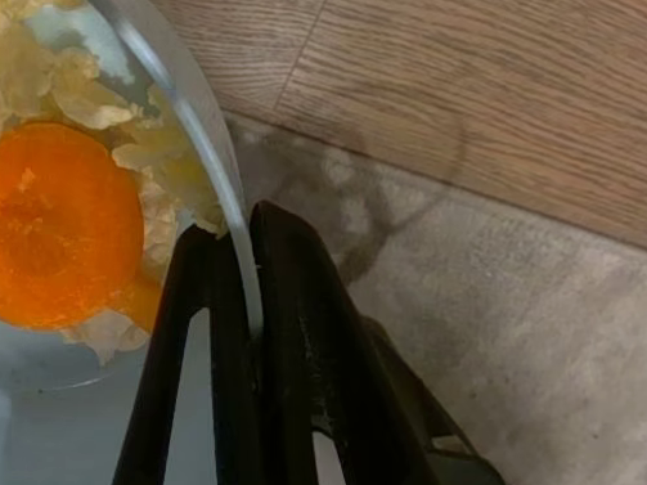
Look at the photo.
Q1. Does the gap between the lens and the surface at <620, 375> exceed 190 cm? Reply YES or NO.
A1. NO

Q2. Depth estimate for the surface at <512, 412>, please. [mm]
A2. About 904 mm.

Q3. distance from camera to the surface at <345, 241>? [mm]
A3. It's about 743 mm away.

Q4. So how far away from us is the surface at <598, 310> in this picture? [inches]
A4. Somewhere near 33.0 in.

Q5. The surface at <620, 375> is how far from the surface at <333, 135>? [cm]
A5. Approximately 42.6 cm.

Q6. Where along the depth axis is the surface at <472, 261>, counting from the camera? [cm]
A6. Maybe 77.7 cm.

